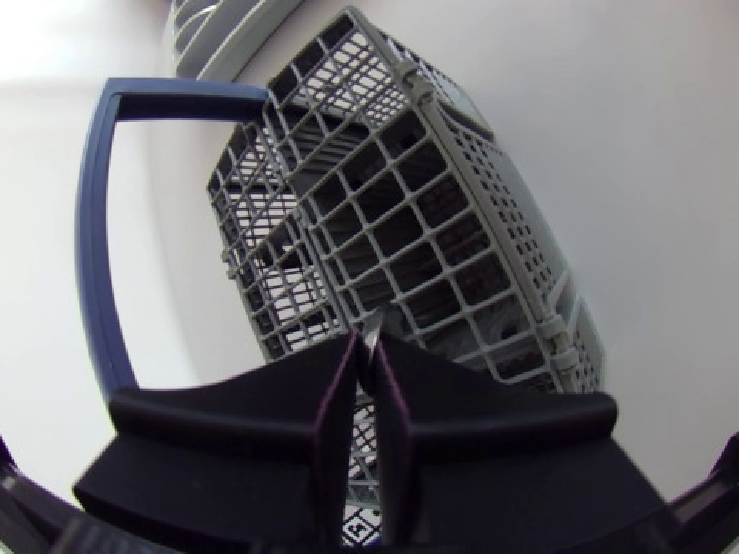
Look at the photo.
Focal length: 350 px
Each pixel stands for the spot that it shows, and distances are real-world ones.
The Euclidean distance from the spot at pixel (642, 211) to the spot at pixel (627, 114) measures 59 millimeters.
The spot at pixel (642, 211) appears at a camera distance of 157 millimeters.
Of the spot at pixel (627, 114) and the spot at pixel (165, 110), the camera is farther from the spot at pixel (627, 114).
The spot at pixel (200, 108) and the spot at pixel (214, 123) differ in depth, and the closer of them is the spot at pixel (200, 108).
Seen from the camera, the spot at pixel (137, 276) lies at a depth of 558 millimeters.
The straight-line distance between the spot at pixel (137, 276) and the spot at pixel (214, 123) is 341 millimeters.
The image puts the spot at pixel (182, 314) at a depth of 566 millimeters.
